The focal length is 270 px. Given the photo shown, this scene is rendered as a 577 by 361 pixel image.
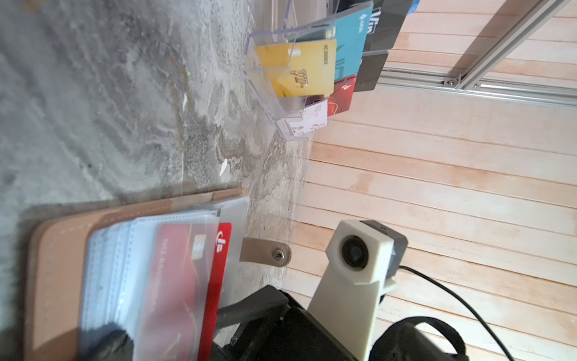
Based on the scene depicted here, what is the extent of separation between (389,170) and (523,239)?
0.378 m

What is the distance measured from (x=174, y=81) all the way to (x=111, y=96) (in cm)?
3.4

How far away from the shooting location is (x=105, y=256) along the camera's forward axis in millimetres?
78

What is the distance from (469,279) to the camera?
80.6 cm

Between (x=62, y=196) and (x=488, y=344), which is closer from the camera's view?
(x=62, y=196)

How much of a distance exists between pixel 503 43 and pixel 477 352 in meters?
0.722

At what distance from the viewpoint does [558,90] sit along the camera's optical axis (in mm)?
789

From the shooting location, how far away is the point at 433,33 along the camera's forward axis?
0.675 meters

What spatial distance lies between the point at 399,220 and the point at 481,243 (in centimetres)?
21.8

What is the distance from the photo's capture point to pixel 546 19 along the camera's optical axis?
0.527 metres

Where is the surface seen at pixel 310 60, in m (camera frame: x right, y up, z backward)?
(0.015, 0.081, -0.202)

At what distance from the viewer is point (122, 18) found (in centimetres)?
7.8

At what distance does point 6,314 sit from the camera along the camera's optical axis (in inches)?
2.29

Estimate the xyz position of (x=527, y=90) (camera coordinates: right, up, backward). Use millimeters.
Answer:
(627, 223, -798)

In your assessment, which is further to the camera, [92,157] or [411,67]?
[411,67]

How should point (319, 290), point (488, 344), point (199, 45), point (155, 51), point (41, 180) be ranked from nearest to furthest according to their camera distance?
point (41, 180) < point (155, 51) < point (199, 45) < point (319, 290) < point (488, 344)

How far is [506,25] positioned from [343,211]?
21.13 inches

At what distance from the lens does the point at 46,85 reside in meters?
0.060

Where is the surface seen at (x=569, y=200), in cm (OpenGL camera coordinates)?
(73.1, -5.0, -79.7)

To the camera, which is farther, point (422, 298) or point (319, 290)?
point (422, 298)

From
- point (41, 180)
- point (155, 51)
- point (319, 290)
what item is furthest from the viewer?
point (319, 290)

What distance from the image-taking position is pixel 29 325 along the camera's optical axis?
61 millimetres

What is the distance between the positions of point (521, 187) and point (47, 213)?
3.332 ft
